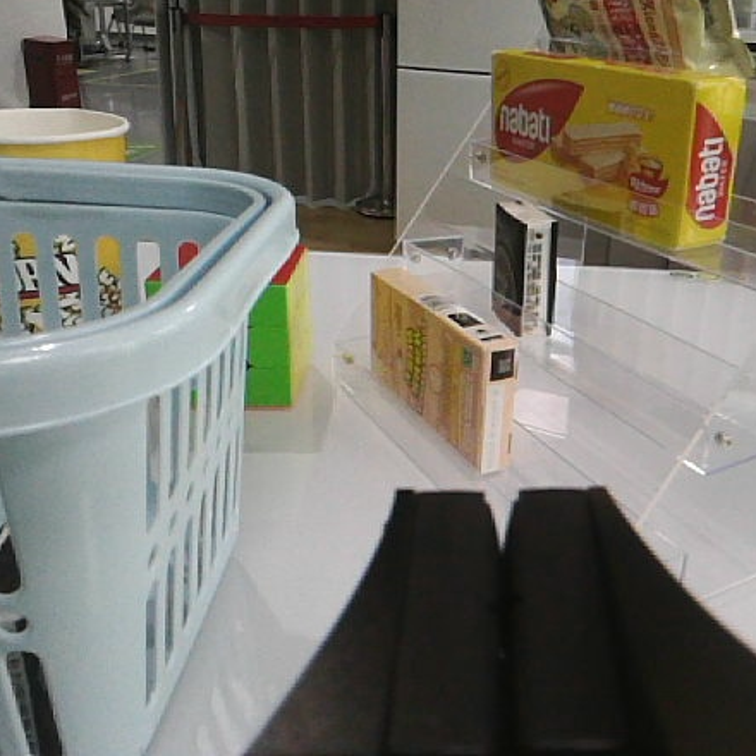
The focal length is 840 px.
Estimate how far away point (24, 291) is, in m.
0.405
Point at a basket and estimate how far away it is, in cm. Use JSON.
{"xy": [91, 430], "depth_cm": 22.5}
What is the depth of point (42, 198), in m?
0.394
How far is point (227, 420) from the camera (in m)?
0.363
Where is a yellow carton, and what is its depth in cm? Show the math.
Pixel: (622, 145)
Edge pixels: (601, 221), (621, 64)
Size in pixels = √((621 − 601)² + (221 − 64)²) = 158 px
Physical size ≈ 9.0 cm
Distance = focal length × physical size ÷ size in pixels = 840 × 9.0 ÷ 158 = 47.8 cm
